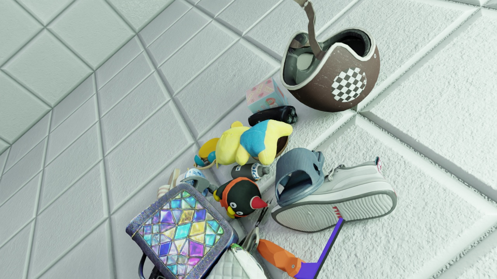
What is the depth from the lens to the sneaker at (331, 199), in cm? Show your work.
Edge pixels: (271, 214), (391, 186)
Real size across the view ≈ 25.9 cm
Size in pixels = √((391 - 271)² + (214 - 186)²) = 123 px
Focal length ≈ 360 px
Distance from the camera = focal length × real size / size in pixels = 360 × 25.9 / 123 = 75.8 cm
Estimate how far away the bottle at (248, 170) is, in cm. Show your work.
Edge pixels: (231, 172), (269, 172)
Real size across the view ≈ 10.1 cm
Size in pixels = 269 - 231 = 38 px
Distance from the camera = focal length × real size / size in pixels = 360 × 10.1 / 38 = 95.7 cm
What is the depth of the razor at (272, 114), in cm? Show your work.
Edge pixels: (247, 118), (297, 116)
Real size across the view ≈ 14.1 cm
Size in pixels = √((297 - 247)² + (118 - 116)²) = 50 px
Distance from the camera = focal length × real size / size in pixels = 360 × 14.1 / 50 = 101.5 cm
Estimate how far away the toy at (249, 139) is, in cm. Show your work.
Edge pixels: (222, 133), (291, 133)
Real size across the view ≈ 18.3 cm
Size in pixels = 291 - 222 = 69 px
Distance from the camera = focal length × real size / size in pixels = 360 × 18.3 / 69 = 95.5 cm
